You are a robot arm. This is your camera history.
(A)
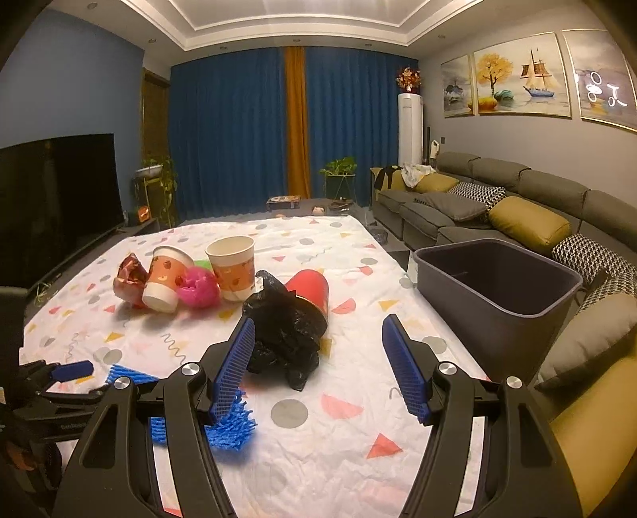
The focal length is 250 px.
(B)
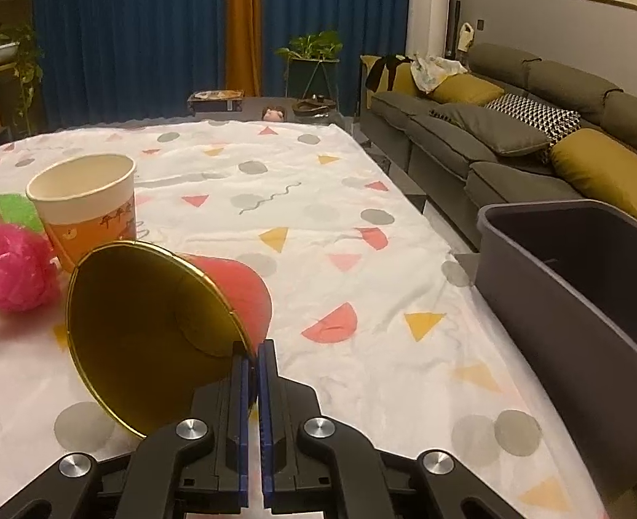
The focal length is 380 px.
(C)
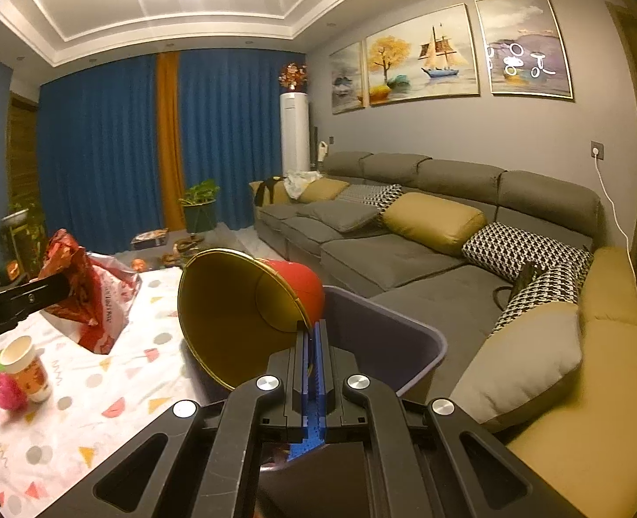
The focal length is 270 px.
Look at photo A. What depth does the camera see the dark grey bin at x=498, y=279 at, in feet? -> 1.3
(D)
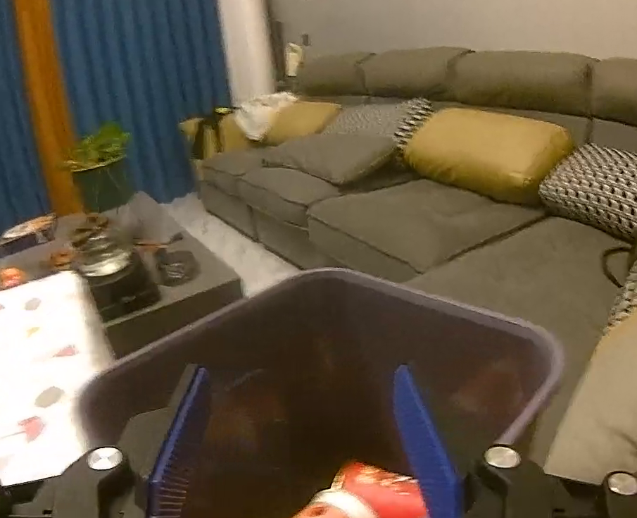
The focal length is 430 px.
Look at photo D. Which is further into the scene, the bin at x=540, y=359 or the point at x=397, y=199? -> point at x=397, y=199
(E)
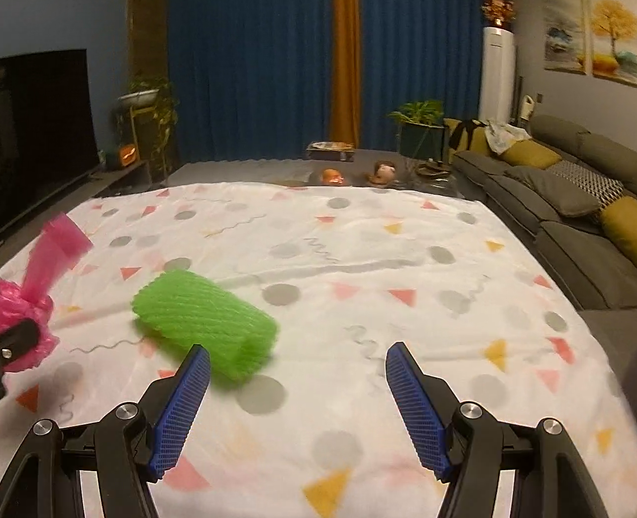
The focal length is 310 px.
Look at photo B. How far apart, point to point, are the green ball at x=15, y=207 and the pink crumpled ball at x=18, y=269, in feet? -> 0.4
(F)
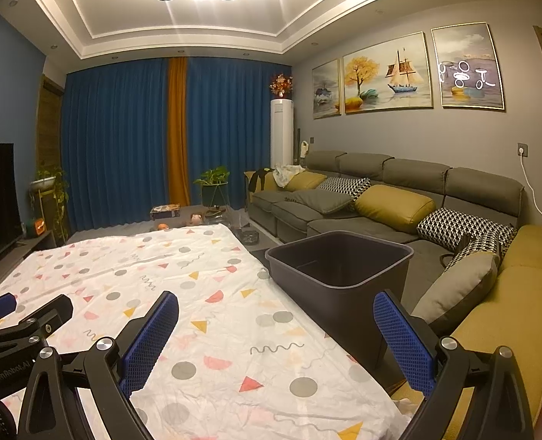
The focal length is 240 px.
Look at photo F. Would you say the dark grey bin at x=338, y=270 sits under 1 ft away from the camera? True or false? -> False.
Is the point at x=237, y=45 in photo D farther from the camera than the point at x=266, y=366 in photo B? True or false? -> True.
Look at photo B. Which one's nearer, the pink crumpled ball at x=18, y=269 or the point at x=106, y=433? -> point at x=106, y=433
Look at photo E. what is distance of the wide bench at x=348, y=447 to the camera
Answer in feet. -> 0.5
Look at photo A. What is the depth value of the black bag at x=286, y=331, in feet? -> 0.7
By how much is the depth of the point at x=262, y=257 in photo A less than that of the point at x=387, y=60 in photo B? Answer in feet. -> 6.6
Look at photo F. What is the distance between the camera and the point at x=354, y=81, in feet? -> 7.7
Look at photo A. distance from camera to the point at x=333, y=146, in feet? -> 10.3
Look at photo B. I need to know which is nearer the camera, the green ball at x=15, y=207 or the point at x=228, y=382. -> point at x=228, y=382
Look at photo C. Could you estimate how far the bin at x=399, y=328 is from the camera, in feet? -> 1.0
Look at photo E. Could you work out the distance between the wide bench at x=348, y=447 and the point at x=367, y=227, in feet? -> 0.9
